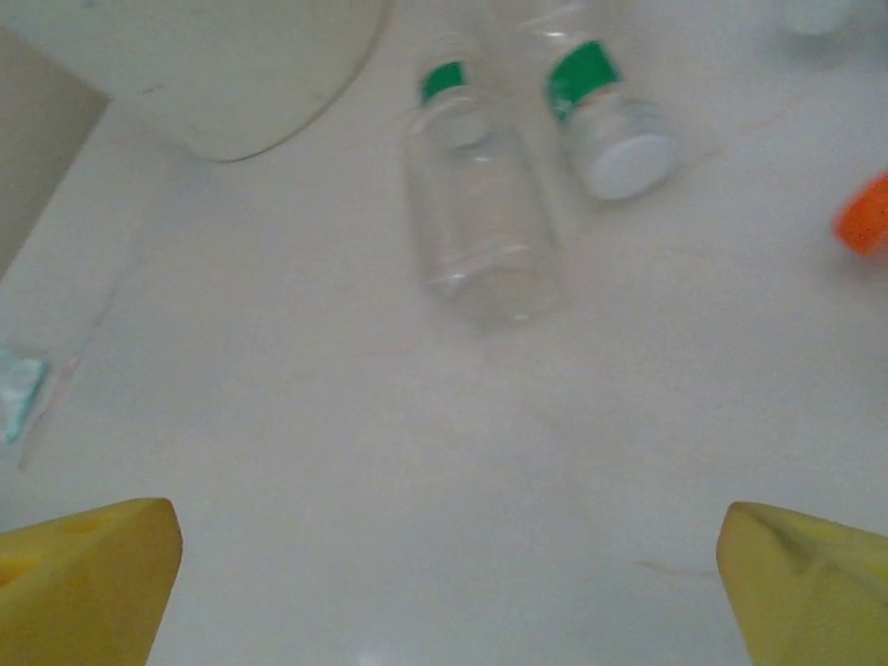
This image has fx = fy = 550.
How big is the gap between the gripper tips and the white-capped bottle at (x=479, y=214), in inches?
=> 6.3in.
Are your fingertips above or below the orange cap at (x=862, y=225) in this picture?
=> The fingertips appear below the orange cap at (x=862, y=225) in the picture.
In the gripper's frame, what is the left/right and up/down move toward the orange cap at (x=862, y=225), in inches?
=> Move the gripper 5.4in to the right and 0.9in up.
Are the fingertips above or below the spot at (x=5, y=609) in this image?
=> In the image, the fingertips are above the spot at (x=5, y=609).
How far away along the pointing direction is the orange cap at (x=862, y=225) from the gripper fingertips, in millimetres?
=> About 108mm, forward only.
